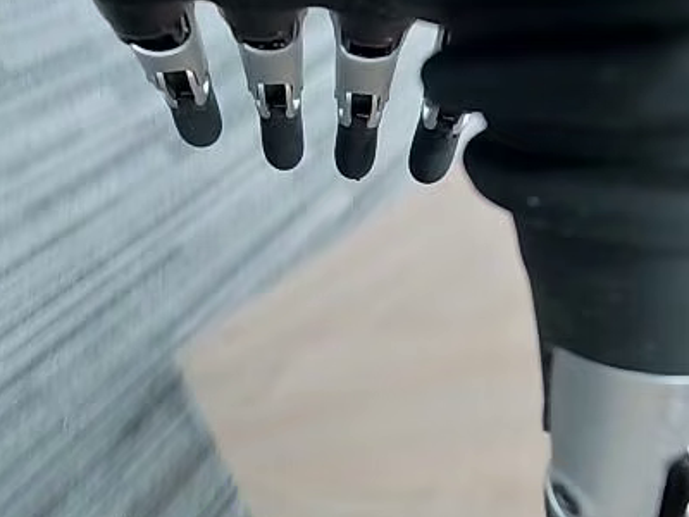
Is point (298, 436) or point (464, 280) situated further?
point (298, 436)

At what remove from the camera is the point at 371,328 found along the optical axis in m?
0.364

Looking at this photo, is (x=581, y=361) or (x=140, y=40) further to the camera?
(x=140, y=40)

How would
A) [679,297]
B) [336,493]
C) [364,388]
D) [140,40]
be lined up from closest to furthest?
[679,297]
[140,40]
[364,388]
[336,493]

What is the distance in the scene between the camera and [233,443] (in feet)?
1.929

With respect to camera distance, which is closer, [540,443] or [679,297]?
[679,297]

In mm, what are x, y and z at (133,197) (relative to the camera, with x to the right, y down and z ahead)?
(-289, -83, 728)

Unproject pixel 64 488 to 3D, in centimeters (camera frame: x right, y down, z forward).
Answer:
(-30.6, 25.1, 55.8)

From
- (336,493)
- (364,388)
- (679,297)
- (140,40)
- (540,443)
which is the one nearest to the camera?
(679,297)

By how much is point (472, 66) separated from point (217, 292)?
0.716 m

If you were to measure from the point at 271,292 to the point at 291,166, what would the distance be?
0.250 meters

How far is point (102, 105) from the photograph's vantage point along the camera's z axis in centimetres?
75.0

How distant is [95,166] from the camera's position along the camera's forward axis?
71.3 cm

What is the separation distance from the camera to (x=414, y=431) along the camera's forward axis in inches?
14.32

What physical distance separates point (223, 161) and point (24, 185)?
0.280 meters

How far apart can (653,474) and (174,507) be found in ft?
2.122

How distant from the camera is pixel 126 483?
593mm

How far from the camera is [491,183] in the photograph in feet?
0.220

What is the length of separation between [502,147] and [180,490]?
66.7cm

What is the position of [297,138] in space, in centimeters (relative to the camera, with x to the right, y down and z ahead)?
(-1.7, -4.2, 19.1)

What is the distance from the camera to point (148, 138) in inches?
30.44

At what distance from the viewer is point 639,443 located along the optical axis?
74mm

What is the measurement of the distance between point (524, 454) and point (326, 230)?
2.074 feet
